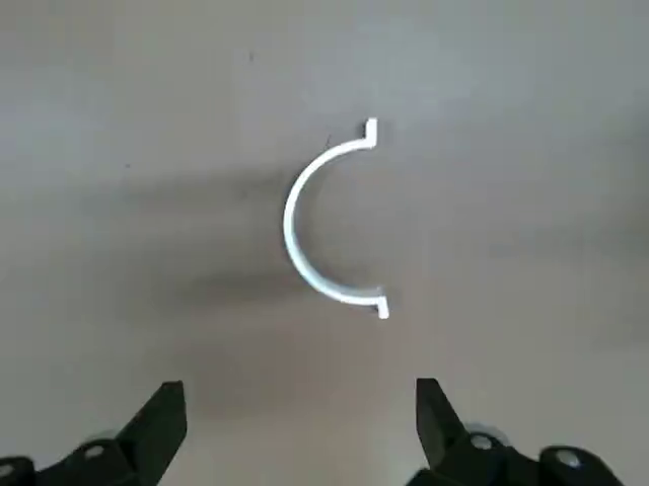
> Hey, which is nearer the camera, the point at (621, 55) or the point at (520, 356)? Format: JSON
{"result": "point at (621, 55)"}
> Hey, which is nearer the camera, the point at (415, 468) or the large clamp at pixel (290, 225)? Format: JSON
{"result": "large clamp at pixel (290, 225)"}
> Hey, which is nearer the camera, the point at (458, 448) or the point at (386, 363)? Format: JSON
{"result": "point at (458, 448)"}
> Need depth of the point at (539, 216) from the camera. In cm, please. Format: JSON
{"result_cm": 38.5}
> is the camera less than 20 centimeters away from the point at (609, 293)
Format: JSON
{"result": false}
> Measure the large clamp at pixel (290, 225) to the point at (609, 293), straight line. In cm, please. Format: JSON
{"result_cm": 34.1}
